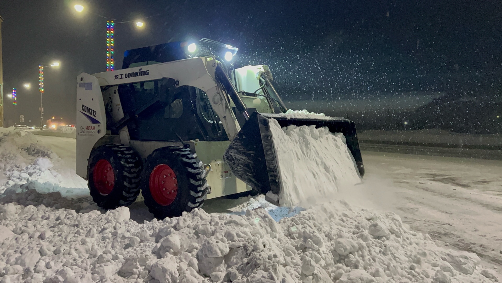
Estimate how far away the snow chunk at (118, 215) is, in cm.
461.3
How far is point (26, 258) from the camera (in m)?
3.35
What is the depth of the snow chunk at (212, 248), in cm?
311.7
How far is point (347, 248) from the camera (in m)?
3.39
